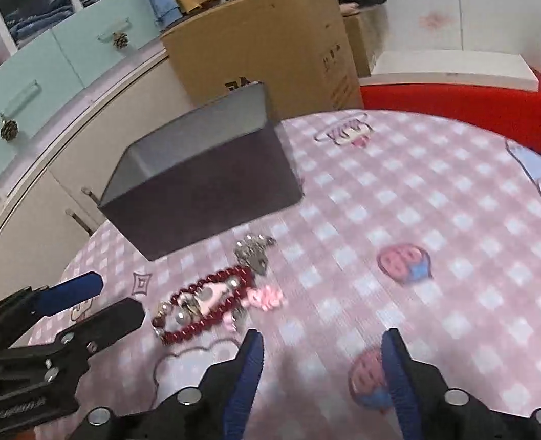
Query: Is point x=355, y=118 nearer to the point the photo was taken from than point x=264, y=147?
(A) Yes (B) No
Result: (B)
Query: Straight-line distance, point x=264, y=147 to point x=92, y=211?
(A) 217.2 centimeters (B) 72.2 centimeters (C) 150.4 centimeters (D) 104.2 centimeters
Result: (B)
Query: How much distance separates the camera from point x=92, y=191?
(A) 322.2 centimeters (B) 154.7 centimeters (C) 74.3 centimeters
Result: (C)
Query: Find the depth of point x=484, y=352.
(A) 24.7 centimeters (B) 11.3 centimeters
Result: (B)
Query: Hey, which is nearer the camera, point x=92, y=211 or point x=206, y=339?
(A) point x=92, y=211 (B) point x=206, y=339
Result: (B)
Query: How far does point x=354, y=49 sit from point x=206, y=339?
(A) 406.3 centimeters (B) 112.8 centimeters (C) 214.1 centimeters (D) 59.5 centimeters
Result: (B)
Query: camera to point x=354, y=49 distance pls
(A) 51.8 centimeters (B) 100.8 centimeters (C) 381.6 centimeters (D) 196.1 centimeters
Result: (B)
